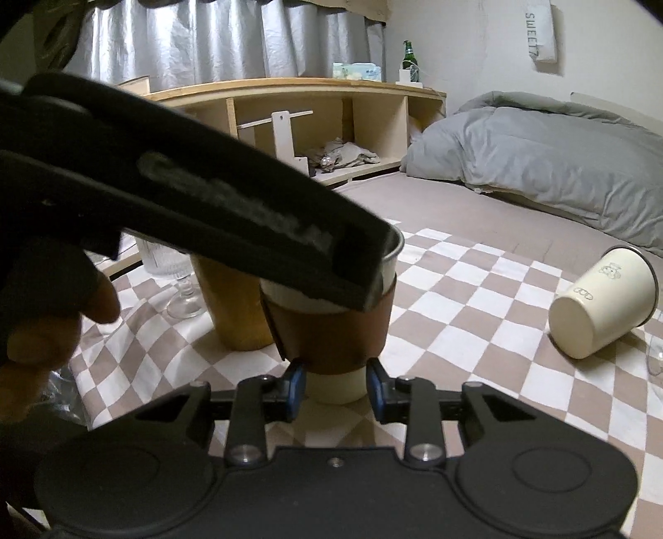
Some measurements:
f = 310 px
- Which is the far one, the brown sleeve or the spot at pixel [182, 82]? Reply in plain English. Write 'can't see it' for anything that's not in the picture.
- That's the spot at pixel [182, 82].
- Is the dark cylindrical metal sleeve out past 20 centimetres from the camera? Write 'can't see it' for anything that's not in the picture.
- can't see it
